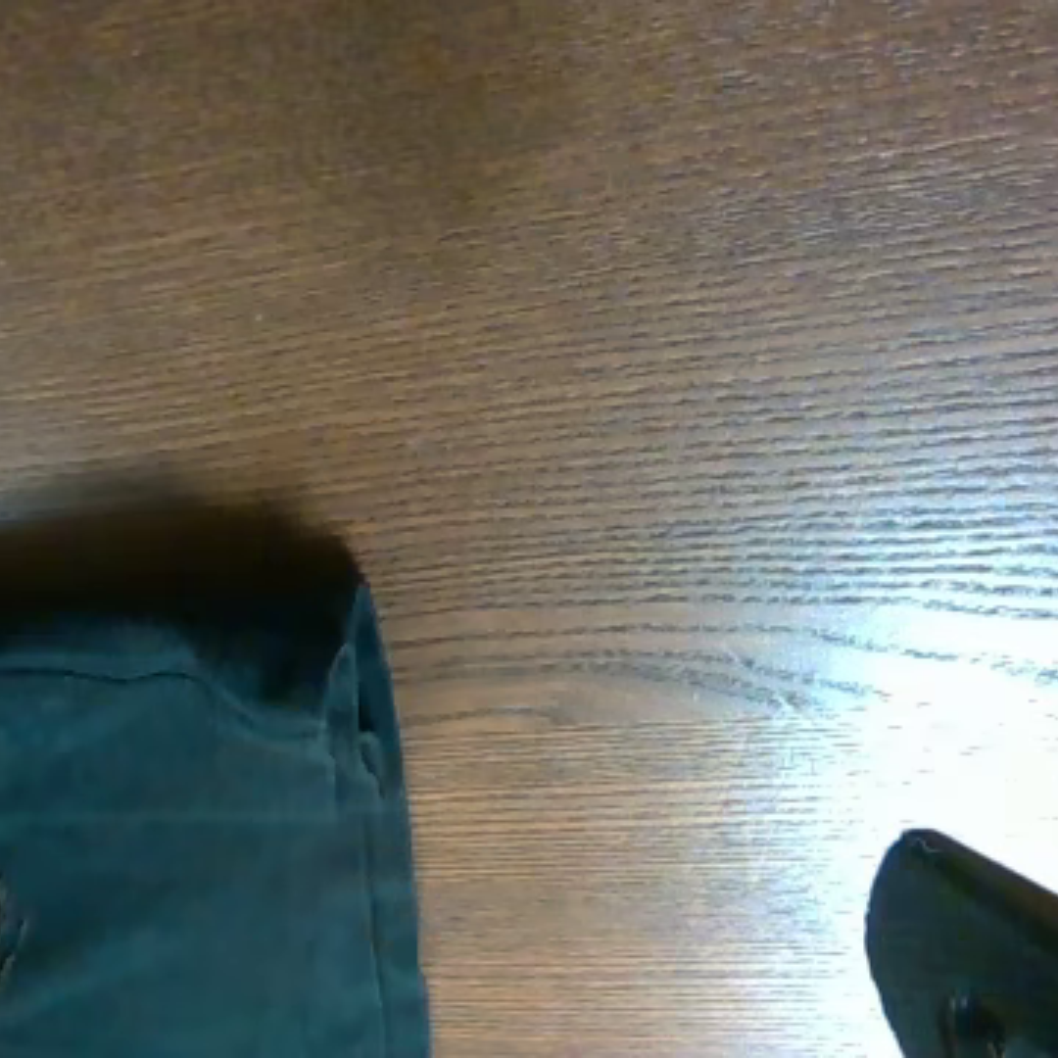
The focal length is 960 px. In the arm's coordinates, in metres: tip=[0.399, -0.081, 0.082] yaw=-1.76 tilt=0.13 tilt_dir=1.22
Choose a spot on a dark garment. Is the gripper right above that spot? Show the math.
Dark garment: pixel (157, 753)
Where the gripper would land: (496, 521)
Error right in the image ≈ -0.072 m
Error up in the image ≈ -0.059 m
Image right, in the arm's axes = (cos(yaw), sin(yaw)) = (cos(-1.76), sin(-1.76)) = (-0.188, -0.982)
Image up, in the arm's axes = (-sin(yaw), cos(yaw)) = (0.982, -0.188)
Move = error right × image right + error up × image up = -0.072 × (-0.188, -0.982) + (-0.059) × (0.982, -0.188) = (-0.044, 0.082) m
Goal = tip + move = (0.399, -0.081) + (-0.044, 0.082) = (0.355, 0.001) m
Length of the move = √((-0.044)² + 0.082²) = 0.093 m
Lined up (within 0.02 m)? 0.093 ≥ 0.02, so no
